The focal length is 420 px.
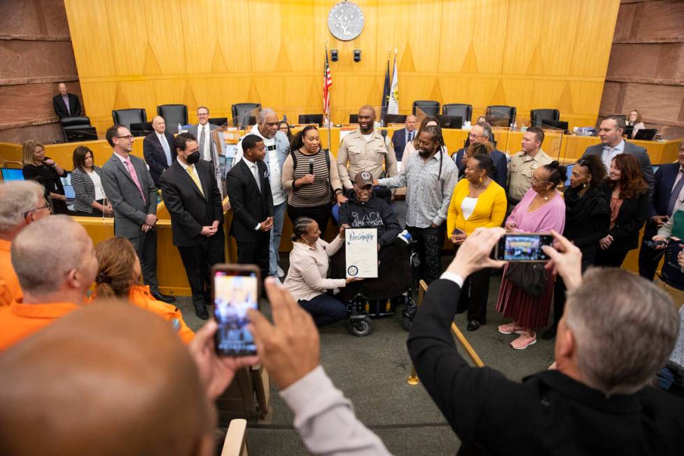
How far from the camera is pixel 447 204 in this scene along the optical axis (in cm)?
408

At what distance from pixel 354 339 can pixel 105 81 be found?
9.53 metres

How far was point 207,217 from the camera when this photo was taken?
394cm

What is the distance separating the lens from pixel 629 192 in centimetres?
373

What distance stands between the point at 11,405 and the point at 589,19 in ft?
42.1

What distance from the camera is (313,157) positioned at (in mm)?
4465

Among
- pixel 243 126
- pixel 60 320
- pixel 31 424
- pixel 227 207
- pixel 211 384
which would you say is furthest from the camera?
pixel 243 126

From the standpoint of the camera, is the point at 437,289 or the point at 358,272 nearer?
the point at 437,289

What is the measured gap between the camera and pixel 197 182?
3.85m

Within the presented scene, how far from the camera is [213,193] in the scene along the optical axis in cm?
402

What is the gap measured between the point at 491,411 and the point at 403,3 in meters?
12.2

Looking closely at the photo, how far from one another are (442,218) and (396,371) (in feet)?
4.95

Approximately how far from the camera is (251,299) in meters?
1.09

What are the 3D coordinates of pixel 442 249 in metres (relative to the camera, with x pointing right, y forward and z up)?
(1.31, 5.45, -0.28)

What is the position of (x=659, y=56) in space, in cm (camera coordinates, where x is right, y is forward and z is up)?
(721, 955, 390)

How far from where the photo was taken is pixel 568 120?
11.2m

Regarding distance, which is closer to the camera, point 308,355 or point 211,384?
point 308,355

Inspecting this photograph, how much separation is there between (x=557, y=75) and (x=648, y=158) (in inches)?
297

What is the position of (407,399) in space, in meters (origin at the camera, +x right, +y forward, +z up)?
(0.49, 3.13, -1.27)

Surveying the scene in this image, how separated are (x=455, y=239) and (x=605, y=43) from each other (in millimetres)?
9658

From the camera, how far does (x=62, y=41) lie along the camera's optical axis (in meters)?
9.59

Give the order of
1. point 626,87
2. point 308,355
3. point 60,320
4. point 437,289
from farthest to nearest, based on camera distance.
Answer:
point 626,87 > point 437,289 > point 308,355 > point 60,320
